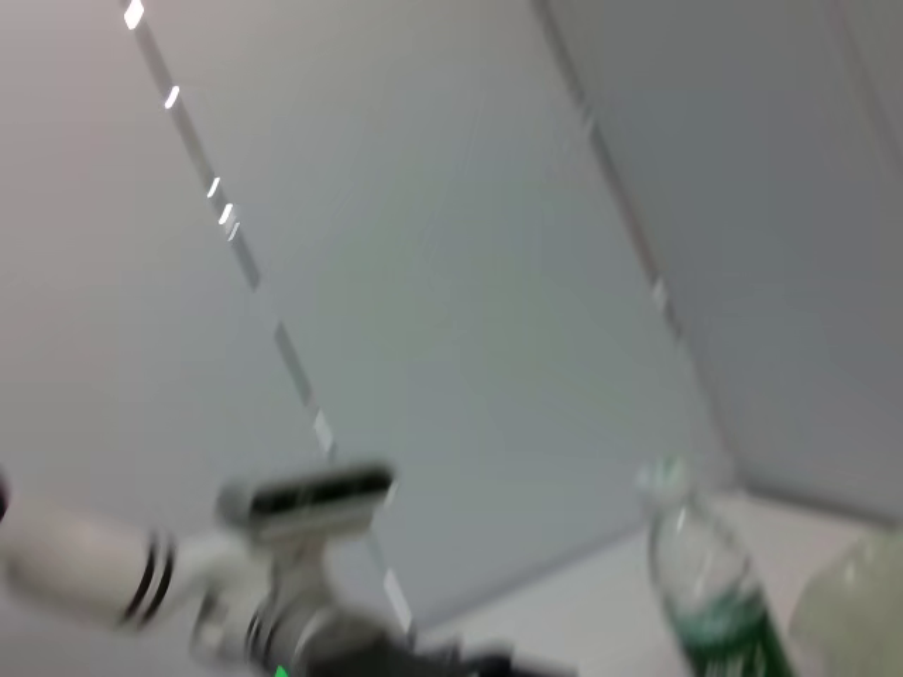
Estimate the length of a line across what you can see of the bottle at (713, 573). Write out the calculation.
Actual size ≈ 5.7 cm
Opposite edges: (659, 595), (749, 559)
Size in pixels = √((749 − 659)² + (595 − 559)²) = 97 px
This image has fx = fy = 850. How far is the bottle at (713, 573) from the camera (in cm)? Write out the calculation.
Distance from the camera = focal length × actual size / size in pixels = 850 × 5.7 / 97 = 49.9 cm
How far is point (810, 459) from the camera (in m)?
0.82
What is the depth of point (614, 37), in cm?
82.5
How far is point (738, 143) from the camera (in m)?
0.71
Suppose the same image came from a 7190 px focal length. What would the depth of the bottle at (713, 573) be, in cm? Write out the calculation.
Distance from the camera = focal length × actual size / size in pixels = 7190 × 5.7 / 97 = 422.5 cm
